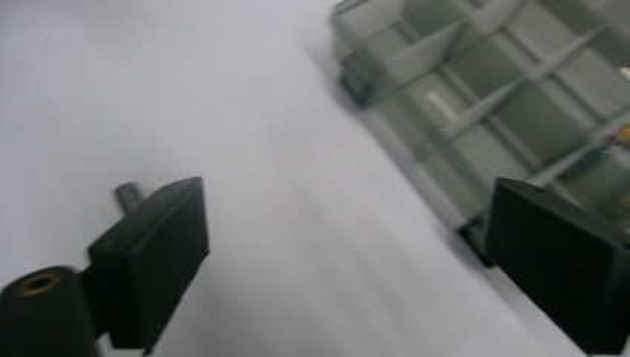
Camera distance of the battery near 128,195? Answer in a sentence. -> The battery near 128,195 appears at a camera distance of 181 millimetres.
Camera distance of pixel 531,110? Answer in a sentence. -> Pixel 531,110 appears at a camera distance of 185 millimetres.
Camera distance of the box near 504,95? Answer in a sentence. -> The box near 504,95 appears at a camera distance of 183 millimetres.
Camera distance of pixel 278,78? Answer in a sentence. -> Pixel 278,78 appears at a camera distance of 223 millimetres.
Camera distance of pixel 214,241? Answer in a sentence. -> Pixel 214,241 appears at a camera distance of 186 millimetres.
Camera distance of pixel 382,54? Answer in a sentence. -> Pixel 382,54 appears at a camera distance of 228 millimetres.
